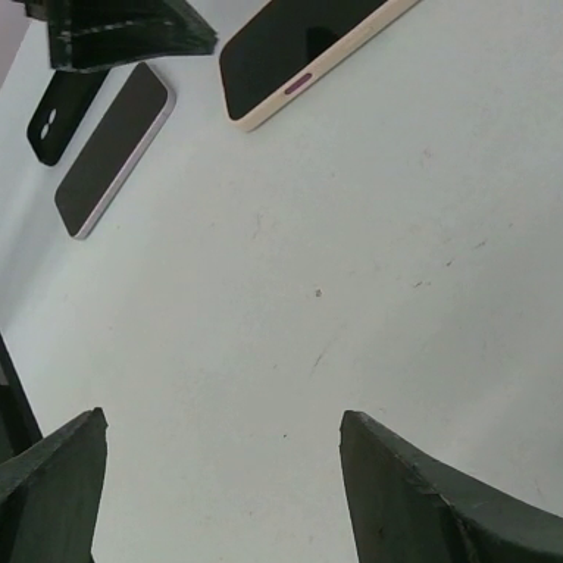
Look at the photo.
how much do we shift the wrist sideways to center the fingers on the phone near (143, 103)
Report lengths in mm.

65 mm to the left

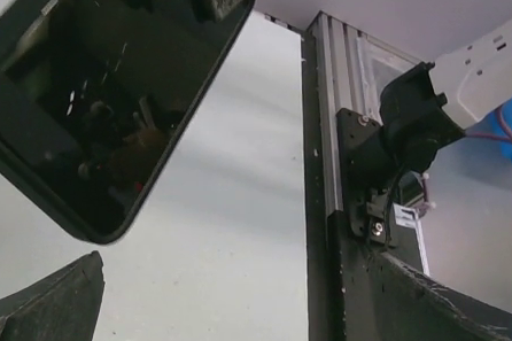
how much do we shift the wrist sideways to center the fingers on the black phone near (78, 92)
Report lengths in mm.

47 mm to the left

